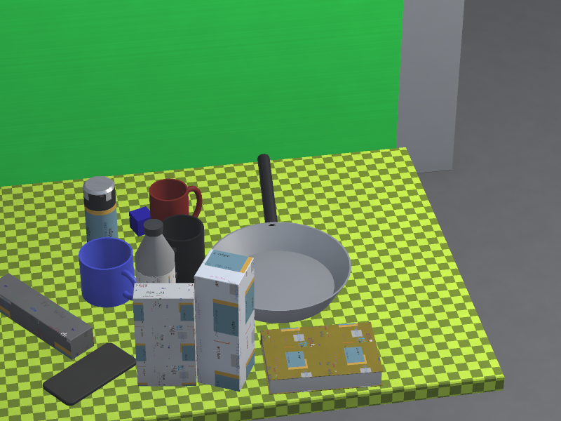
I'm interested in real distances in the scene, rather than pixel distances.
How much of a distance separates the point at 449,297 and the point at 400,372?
0.209 m

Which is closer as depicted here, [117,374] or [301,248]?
[117,374]

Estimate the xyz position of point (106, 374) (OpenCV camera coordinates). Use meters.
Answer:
(-0.269, 0.253, 2.682)

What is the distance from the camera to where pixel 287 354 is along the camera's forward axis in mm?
2688

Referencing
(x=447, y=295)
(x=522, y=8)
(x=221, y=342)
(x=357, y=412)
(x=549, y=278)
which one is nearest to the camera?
(x=221, y=342)

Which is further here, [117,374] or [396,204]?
[396,204]

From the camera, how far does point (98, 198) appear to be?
286.6 cm

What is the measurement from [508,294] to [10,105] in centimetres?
138.8

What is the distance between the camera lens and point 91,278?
2.801m

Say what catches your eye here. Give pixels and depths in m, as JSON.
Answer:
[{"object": "book", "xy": [320, 358], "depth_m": 2.682}, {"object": "box", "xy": [165, 334], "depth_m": 2.611}]

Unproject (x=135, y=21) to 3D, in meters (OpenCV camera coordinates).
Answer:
(-0.258, -0.336, 3.087)

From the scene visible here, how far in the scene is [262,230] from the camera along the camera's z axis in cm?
294.2

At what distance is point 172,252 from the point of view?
2.713m

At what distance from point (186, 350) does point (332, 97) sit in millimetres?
792

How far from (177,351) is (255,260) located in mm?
341

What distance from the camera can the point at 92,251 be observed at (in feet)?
9.374

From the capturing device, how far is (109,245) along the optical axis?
286.0 centimetres

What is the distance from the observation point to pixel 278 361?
105.36 inches
